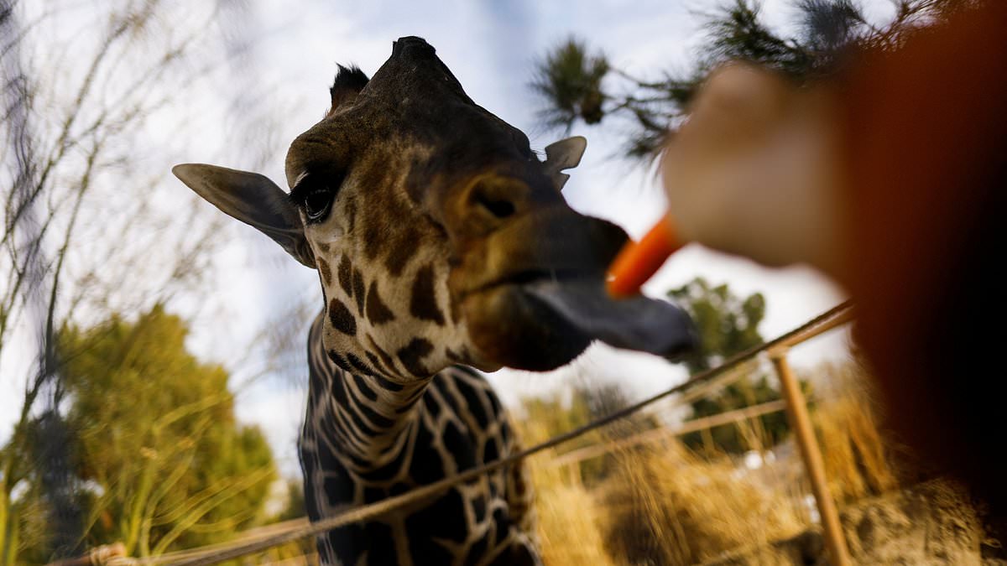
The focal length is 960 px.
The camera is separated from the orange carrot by 73 cm.
